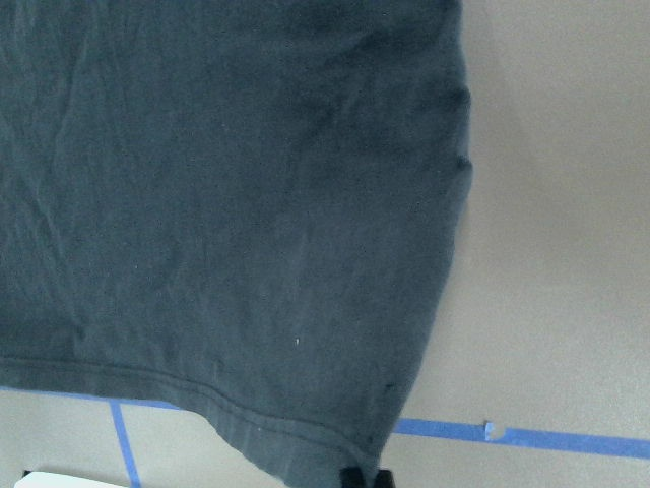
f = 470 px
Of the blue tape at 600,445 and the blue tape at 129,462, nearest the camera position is the blue tape at 600,445.
